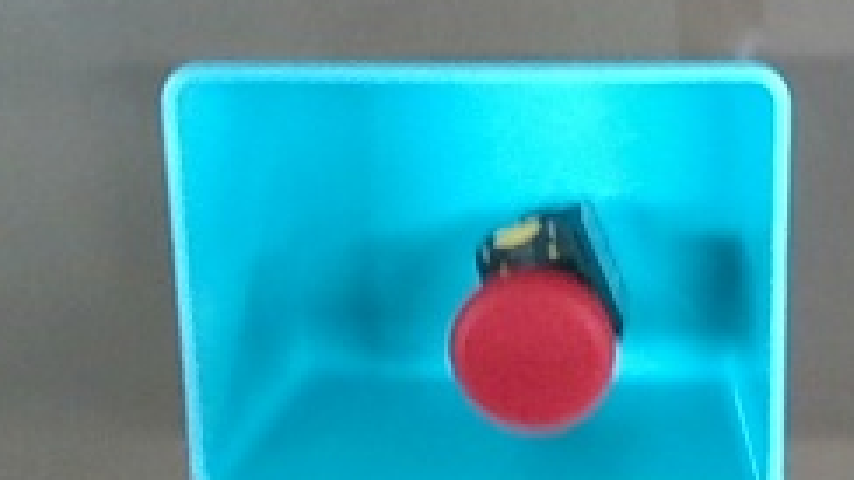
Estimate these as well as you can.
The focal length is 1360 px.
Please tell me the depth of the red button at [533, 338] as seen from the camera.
30.7 cm
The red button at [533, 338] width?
3.7 cm
